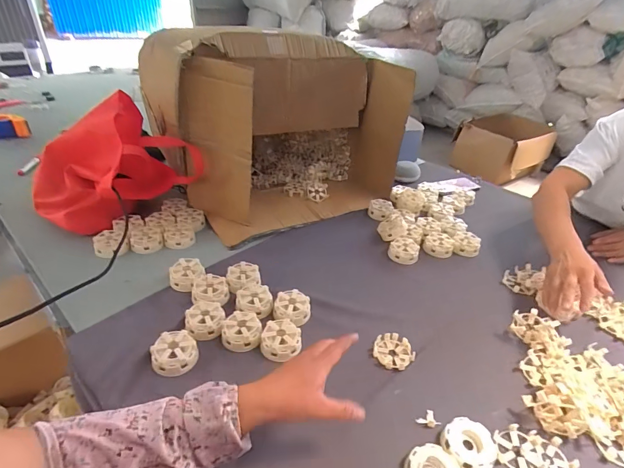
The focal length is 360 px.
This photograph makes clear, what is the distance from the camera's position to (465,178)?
120.4 cm

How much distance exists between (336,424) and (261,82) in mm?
874

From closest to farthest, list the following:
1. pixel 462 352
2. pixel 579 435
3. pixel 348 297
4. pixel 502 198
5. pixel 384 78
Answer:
pixel 579 435
pixel 462 352
pixel 348 297
pixel 384 78
pixel 502 198

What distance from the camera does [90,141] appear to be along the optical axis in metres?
0.870

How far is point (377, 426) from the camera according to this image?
51.3 centimetres

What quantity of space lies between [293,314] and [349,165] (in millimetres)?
682

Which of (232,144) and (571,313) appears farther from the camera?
(232,144)

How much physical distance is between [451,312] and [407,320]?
100mm

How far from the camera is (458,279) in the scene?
796 millimetres

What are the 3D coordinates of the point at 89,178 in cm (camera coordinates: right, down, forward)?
(-51.2, -12.9, 83.6)

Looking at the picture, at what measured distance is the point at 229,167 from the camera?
2.762 ft

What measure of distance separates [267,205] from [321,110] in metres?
0.351

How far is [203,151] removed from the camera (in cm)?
86.7

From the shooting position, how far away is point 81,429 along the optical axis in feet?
1.227

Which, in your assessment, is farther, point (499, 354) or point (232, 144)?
point (232, 144)

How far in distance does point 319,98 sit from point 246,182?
403 mm

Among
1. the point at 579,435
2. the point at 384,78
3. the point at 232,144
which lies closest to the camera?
the point at 579,435

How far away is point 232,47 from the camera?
2.840 feet

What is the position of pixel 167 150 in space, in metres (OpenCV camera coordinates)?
(-0.340, -0.197, 0.854)

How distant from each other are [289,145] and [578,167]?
2.618ft

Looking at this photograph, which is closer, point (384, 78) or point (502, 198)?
point (384, 78)

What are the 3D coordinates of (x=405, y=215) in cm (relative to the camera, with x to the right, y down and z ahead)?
(24.4, -4.9, 94.7)

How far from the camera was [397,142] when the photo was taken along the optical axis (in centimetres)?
100.3
